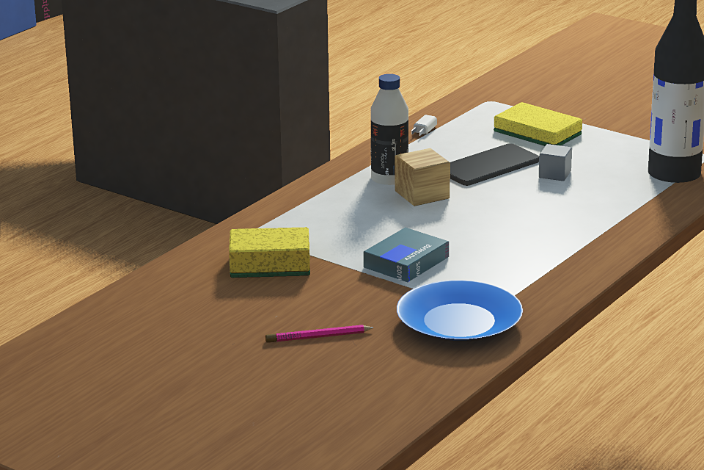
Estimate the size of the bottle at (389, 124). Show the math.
True size ≈ 16.0 cm
Opposite edges: (389, 73), (389, 184)
Apparent size = 184 − 73 = 111 px
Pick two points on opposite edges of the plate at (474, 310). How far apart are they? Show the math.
True size ≈ 15.4 cm
Opposite edges: (397, 310), (522, 310)
Apparent size = 522 − 397 = 125 px
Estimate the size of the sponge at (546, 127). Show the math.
True size ≈ 12.6 cm
Opposite edges: (498, 114), (578, 136)
Apparent size = √((578 − 498)² + (136 − 114)²) = 83 px
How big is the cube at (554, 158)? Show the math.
True size ≈ 5.0 cm
Opposite edges: (552, 179), (557, 145)
Apparent size = √((557 − 552)² + (179 − 145)²) = 34 px
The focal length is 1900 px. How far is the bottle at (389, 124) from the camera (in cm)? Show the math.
Depth = focal length × true size / apparent size = 1900 × 16.0 / 111 = 273.9 cm
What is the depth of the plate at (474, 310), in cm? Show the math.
Depth = focal length × true size / apparent size = 1900 × 15.4 / 125 = 234.1 cm
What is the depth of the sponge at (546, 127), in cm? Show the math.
Depth = focal length × true size / apparent size = 1900 × 12.6 / 83 = 288.4 cm
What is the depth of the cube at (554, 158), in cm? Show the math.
Depth = focal length × true size / apparent size = 1900 × 5.0 / 34 = 279.4 cm
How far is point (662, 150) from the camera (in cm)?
269.9
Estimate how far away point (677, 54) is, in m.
2.632
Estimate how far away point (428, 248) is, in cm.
247.3
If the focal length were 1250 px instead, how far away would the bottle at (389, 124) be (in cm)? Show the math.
Depth = focal length × true size / apparent size = 1250 × 16.0 / 111 = 180.2 cm
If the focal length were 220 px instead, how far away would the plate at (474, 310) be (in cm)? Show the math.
Depth = focal length × true size / apparent size = 220 × 15.4 / 125 = 27.1 cm
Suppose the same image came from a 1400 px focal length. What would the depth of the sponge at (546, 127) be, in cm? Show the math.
Depth = focal length × true size / apparent size = 1400 × 12.6 / 83 = 212.5 cm
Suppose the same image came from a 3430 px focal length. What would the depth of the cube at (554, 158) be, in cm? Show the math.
Depth = focal length × true size / apparent size = 3430 × 5.0 / 34 = 504.4 cm
